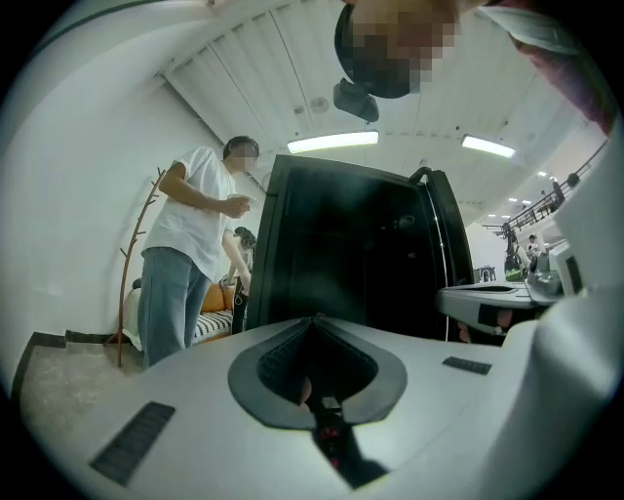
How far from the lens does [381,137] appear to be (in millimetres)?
1782

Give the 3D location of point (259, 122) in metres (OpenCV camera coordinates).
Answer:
(-0.728, -1.757, 1.662)

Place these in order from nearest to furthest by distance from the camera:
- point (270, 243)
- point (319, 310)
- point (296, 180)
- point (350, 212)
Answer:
point (270, 243) < point (296, 180) < point (350, 212) < point (319, 310)

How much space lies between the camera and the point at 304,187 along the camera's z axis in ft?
1.03

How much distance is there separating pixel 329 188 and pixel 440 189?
0.25 meters

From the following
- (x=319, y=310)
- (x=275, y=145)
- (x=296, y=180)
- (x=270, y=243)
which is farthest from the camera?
(x=275, y=145)

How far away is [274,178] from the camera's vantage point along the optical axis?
26.1cm

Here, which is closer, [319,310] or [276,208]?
[276,208]

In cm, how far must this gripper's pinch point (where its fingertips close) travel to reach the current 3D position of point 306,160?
28.8

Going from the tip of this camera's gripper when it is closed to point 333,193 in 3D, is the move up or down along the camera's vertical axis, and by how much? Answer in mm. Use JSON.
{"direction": "up", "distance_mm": 176}

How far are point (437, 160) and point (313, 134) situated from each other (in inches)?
88.25

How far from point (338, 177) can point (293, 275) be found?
344mm

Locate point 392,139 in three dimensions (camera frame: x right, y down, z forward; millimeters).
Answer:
(1231, -1628, 1776)

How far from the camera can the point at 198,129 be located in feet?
4.47

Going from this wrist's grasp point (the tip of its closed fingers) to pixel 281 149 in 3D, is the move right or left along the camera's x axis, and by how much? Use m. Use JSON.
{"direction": "left", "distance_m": 0.504}

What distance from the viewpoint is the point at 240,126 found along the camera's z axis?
1.69m

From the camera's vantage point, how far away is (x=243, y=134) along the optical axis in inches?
71.71

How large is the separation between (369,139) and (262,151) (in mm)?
1701

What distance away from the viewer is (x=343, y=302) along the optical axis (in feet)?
1.60

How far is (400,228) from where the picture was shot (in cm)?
32.1

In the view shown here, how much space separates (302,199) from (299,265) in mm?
241

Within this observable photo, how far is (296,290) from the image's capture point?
1.598 ft

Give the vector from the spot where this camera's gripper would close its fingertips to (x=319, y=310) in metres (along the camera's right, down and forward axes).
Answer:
(0.019, 0.162, 0.365)

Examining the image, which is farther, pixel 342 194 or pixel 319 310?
pixel 319 310

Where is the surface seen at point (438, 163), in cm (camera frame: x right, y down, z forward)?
(233.9, -152.8, 199.7)

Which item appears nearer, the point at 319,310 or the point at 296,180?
the point at 296,180

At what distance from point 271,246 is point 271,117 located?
229.5 centimetres
